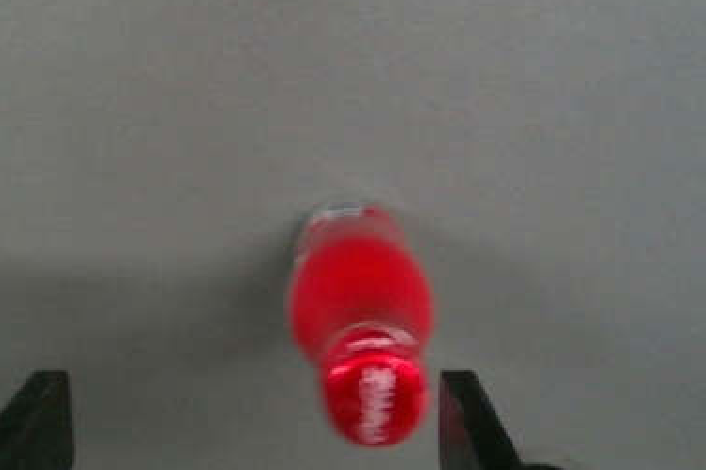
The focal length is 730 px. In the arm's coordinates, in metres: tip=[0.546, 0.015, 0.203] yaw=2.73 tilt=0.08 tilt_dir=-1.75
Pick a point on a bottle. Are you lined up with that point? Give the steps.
Bottle: pixel (361, 302)
Going straight down, the gripper lands at: (283, 228)
Error right in the picture ≈ 0.029 m
Error up in the picture ≈ 0.001 m
Picture right, in the arm's axes = (cos(yaw), sin(yaw)) = (cos(2.73), sin(2.73)) = (-0.916, 0.400)
Picture up, in the arm's axes = (-sin(yaw), cos(yaw)) = (-0.400, -0.916)
Move = error right × picture right + error up × picture up = 0.029 × (-0.916, 0.400) + 0.001 × (-0.400, -0.916) = (-0.027, 0.011) m
Goal = tip + move = (0.546, 0.015) + (-0.027, 0.011) = (0.519, 0.026) m
Distance to move = √((-0.027)² + 0.011²) = 0.029 m
Lined up (within 0.02 m)? 0.029 ≥ 0.02, so no
